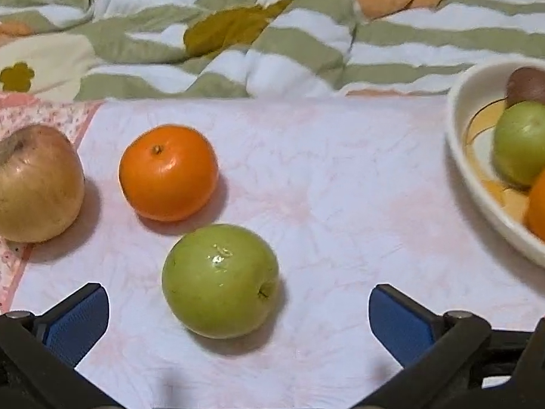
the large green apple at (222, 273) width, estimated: 5.3 cm
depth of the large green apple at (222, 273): 18.8 cm
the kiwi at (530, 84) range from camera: 25.7 cm
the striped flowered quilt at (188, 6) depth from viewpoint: 78.4 cm
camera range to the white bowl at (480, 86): 28.6 cm
